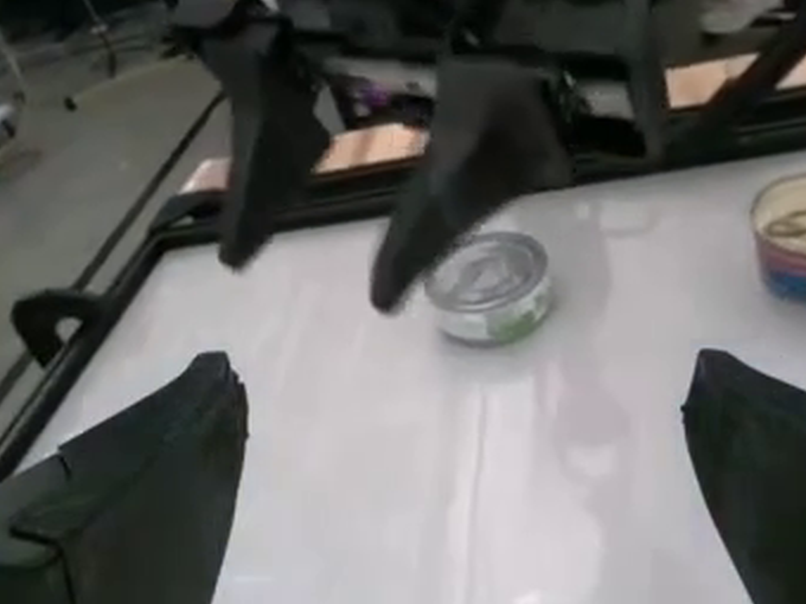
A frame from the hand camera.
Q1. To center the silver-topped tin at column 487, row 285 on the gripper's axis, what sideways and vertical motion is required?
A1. right: 5.1 cm, down: 13.6 cm

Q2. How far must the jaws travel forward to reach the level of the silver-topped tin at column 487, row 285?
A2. 38.3 cm

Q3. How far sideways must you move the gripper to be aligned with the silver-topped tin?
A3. right: 5.1 cm

